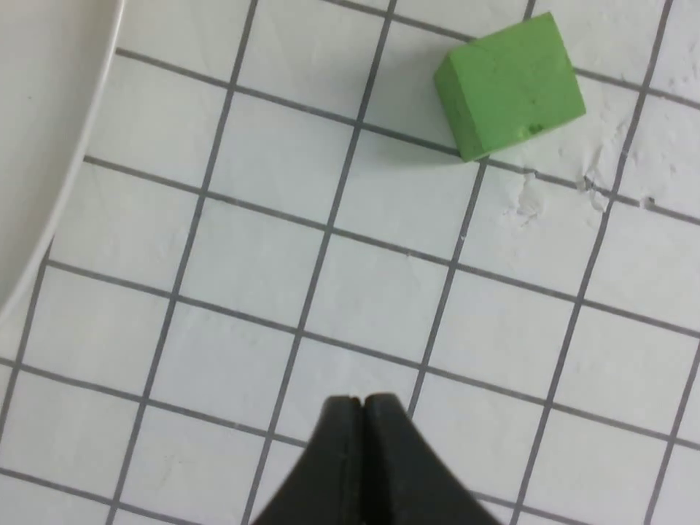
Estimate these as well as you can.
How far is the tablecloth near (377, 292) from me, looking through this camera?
9.8 inches
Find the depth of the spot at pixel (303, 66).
9.8 inches
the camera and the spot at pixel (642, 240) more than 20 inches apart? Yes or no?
no
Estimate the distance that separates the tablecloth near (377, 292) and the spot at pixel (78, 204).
4.6 inches
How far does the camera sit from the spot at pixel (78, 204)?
9.7 inches
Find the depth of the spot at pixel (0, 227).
9.4 inches
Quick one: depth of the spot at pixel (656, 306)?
9.9 inches
